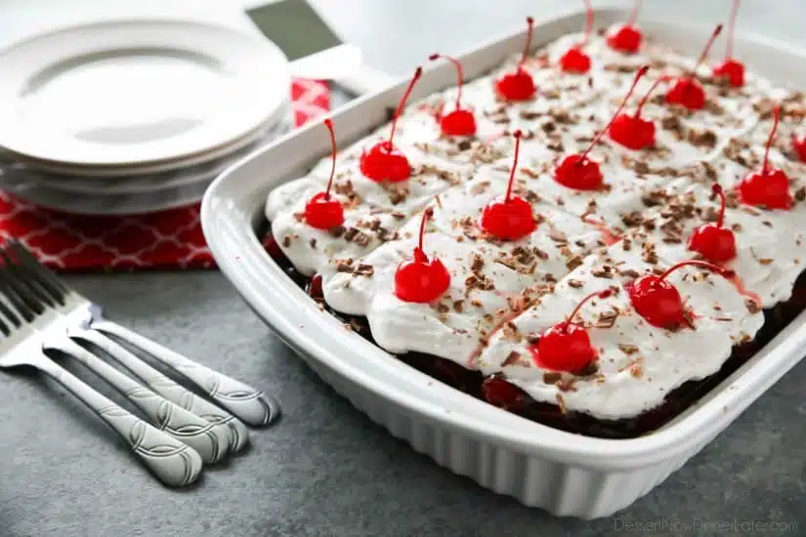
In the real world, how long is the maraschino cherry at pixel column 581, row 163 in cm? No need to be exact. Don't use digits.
seven centimetres
